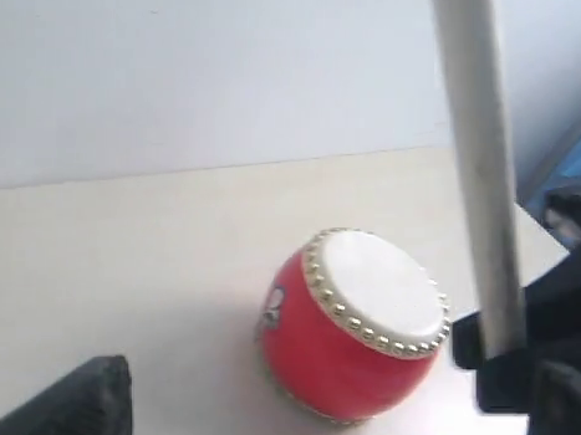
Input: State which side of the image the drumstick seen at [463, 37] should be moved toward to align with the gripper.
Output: left
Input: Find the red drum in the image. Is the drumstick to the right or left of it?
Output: right
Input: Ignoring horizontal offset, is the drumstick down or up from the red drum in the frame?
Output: up
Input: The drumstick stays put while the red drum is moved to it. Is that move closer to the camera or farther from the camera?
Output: closer
